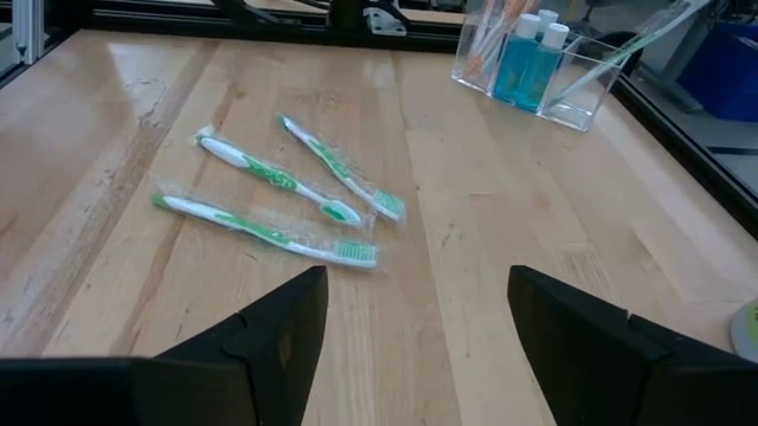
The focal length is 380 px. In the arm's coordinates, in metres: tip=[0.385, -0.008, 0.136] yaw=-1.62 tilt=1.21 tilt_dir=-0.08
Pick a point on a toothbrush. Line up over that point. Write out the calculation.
Toothbrush: pixel (351, 253)
Spot straight below the gripper: below the image
Offset right in the image ≈ -0.024 m
Offset up in the image ≈ 0.119 m
Image right, in the arm's axes = (cos(yaw), sin(yaw)) = (cos(-1.62), sin(-1.62)) = (-0.049, -0.999)
Image up, in the arm's axes = (-sin(yaw), cos(yaw)) = (0.999, -0.049)
Move = offset right × image right + offset up × image up = -0.024 × (-0.049, -0.999) + 0.119 × (0.999, -0.049) = (0.120, 0.018) m
Goal = tip + move = (0.385, -0.008) + (0.120, 0.018) = (0.505, 0.010) m
Length of the move = √(0.120² + 0.018²) = 0.121 m
Lined up before moving (within 0.02 m)? 0.121 ≥ 0.02, so no
